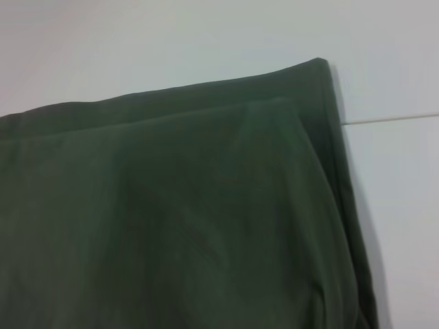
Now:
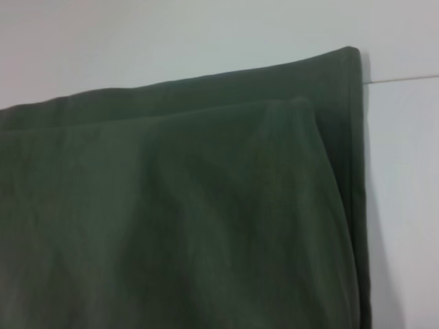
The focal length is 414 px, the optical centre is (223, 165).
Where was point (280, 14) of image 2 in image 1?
[215, 60]
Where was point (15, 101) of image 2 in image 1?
out of view
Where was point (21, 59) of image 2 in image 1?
out of view
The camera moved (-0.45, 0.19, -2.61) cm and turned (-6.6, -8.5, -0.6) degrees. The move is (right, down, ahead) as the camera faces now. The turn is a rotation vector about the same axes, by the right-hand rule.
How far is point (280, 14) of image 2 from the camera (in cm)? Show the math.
Match in image 1: (215, 60)
Lens distortion: small
Corrected for the turn = (215, 60) rotated by (6.6, 8.5, 0.6) degrees = (279, 6)
Parallax in y = 6 − 14 = -8 px, too small to triangulate
Depth by eye ≈ 38.5 cm
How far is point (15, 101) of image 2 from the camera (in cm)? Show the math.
Match in image 1: out of view, so can't triangulate
Depth by eye ≈ 44.3 cm
